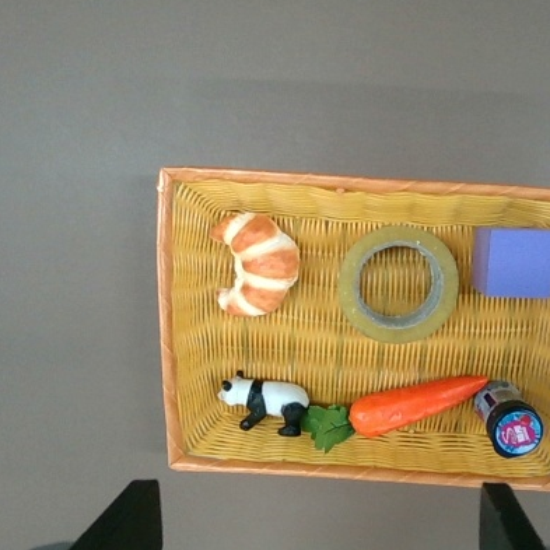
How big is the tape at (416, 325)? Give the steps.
Real size ≈ 10.9 cm
Opposite edges: (339, 284), (458, 284)
Size in pixels = 458 - 339 = 119 px
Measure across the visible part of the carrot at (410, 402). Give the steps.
Real size ≈ 14.2 cm
Opposite edges: (352, 422), (486, 377)
Size in pixels = √((486 - 352)² + (422 - 377)²) = 141 px
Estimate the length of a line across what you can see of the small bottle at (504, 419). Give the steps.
Real size ≈ 4.4 cm
Opposite edges: (487, 428), (531, 406)
Size in pixels = √((531 - 487)² + (428 - 406)²) = 49 px
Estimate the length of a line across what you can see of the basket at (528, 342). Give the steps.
Real size ≈ 27.8 cm
Opposite edges: (365, 479), (382, 180)
Size in pixels = √((382 - 365)² + (479 - 180)²) = 299 px
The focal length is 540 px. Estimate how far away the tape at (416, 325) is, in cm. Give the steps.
Distance = focal length × real size / size in pixels = 540 × 10.9 / 119 = 49.5 cm
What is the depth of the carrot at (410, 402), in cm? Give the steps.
Distance = focal length × real size / size in pixels = 540 × 14.2 / 141 = 54.4 cm
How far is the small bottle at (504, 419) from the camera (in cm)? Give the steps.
Distance = focal length × real size / size in pixels = 540 × 4.4 / 49 = 48.5 cm
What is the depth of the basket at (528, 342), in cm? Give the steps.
Distance = focal length × real size / size in pixels = 540 × 27.8 / 299 = 50.2 cm
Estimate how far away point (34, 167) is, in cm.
54.1
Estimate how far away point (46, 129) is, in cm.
53.5
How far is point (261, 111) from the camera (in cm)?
53.2
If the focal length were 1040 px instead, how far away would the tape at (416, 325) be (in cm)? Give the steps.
Distance = focal length × real size / size in pixels = 1040 × 10.9 / 119 = 95.3 cm
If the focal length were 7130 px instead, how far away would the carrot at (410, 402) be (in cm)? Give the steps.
Distance = focal length × real size / size in pixels = 7130 × 14.2 / 141 = 718.1 cm
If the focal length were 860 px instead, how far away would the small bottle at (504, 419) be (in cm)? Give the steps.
Distance = focal length × real size / size in pixels = 860 × 4.4 / 49 = 77.2 cm
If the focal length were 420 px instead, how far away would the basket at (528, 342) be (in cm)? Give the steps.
Distance = focal length × real size / size in pixels = 420 × 27.8 / 299 = 39.1 cm
